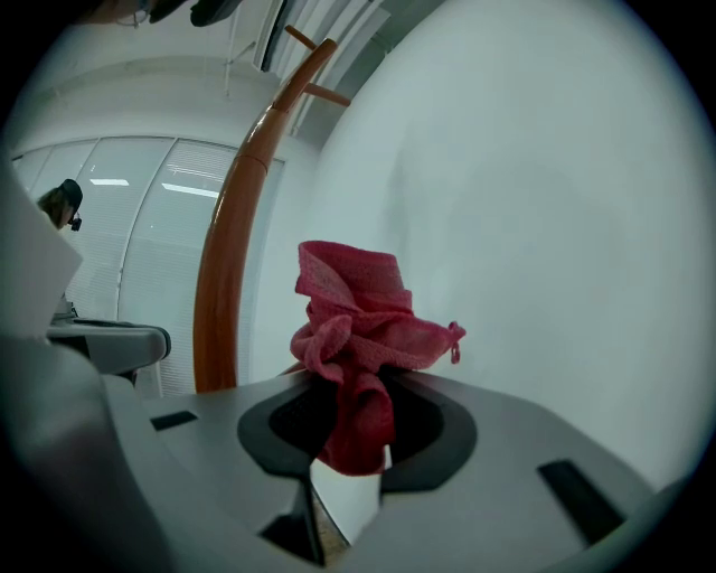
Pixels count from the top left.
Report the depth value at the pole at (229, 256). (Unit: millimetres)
92
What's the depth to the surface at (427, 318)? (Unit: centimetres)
26.2
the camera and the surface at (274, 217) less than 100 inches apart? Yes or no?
Yes
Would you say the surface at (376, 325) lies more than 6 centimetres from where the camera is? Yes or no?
Yes
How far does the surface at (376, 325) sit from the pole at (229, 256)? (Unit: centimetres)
10.2
